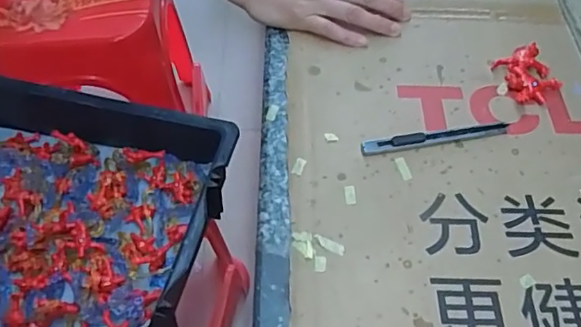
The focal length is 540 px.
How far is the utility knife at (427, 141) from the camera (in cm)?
43.6
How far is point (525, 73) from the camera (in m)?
0.470
